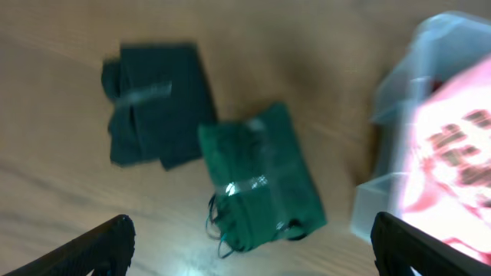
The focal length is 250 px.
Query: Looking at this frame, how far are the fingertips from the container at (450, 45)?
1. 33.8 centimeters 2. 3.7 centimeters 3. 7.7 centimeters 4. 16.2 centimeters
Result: 1.
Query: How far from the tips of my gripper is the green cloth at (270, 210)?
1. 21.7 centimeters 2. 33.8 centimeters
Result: 1.
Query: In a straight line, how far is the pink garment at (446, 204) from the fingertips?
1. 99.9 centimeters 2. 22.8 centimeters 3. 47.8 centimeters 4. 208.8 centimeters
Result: 2.
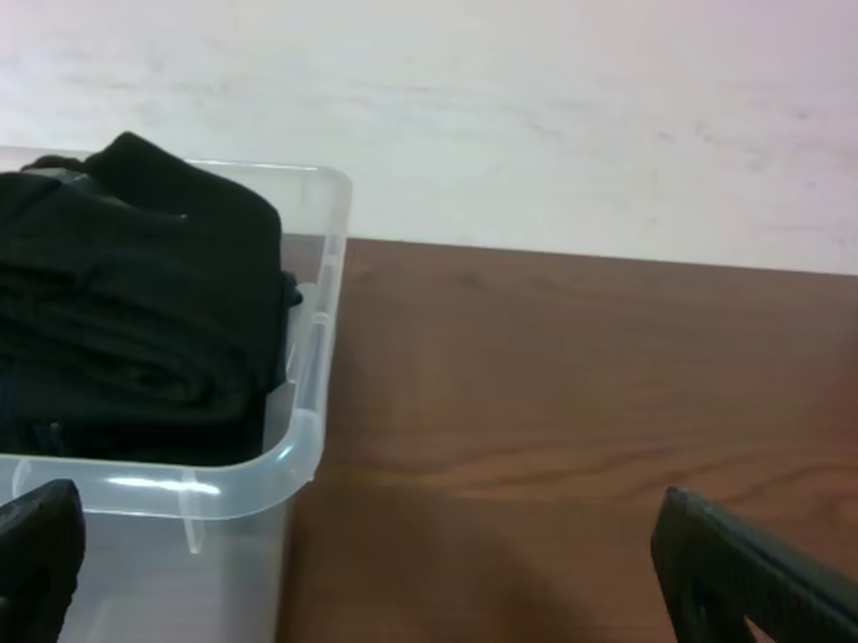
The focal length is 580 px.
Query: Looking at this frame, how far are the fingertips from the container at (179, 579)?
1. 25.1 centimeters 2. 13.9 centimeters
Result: 2.
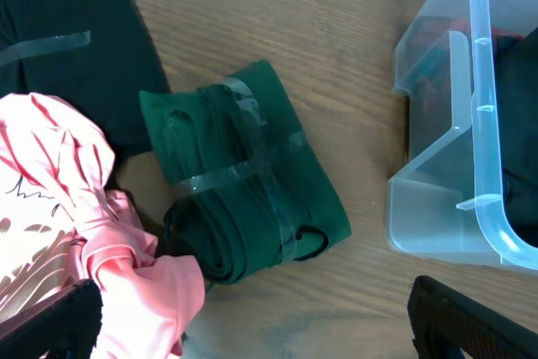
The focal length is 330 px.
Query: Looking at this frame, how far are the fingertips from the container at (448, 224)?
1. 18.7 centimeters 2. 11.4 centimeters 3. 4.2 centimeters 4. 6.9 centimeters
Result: 1.
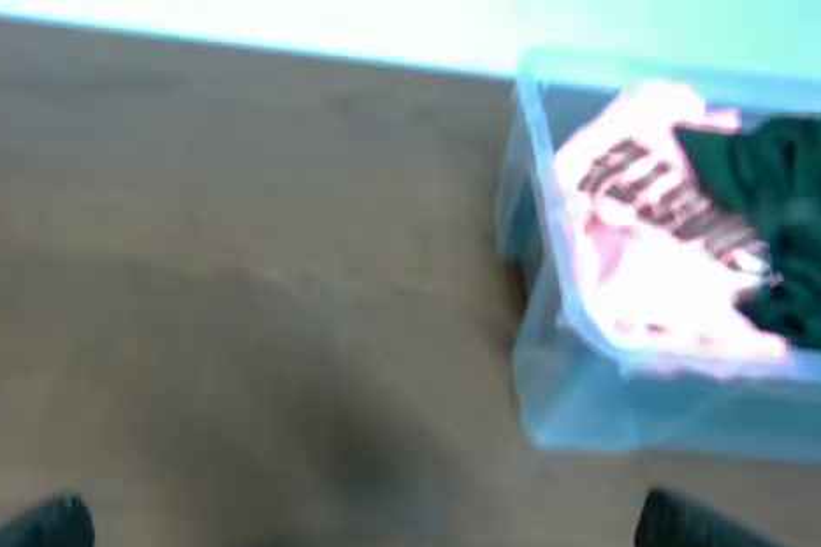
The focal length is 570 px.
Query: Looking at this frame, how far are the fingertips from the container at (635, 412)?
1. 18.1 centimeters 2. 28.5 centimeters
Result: 2.
